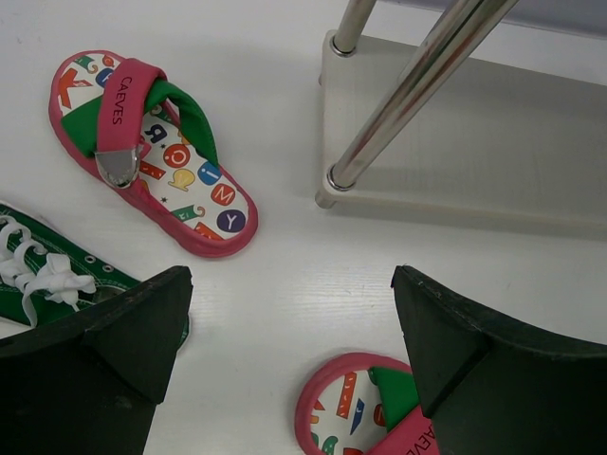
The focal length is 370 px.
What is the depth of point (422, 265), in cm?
43.5
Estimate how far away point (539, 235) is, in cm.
48.5
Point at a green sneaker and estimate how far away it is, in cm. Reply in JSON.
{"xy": [51, 279], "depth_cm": 27.0}
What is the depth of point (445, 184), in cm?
39.4
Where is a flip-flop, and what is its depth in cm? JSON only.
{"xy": [117, 123], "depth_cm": 32.0}
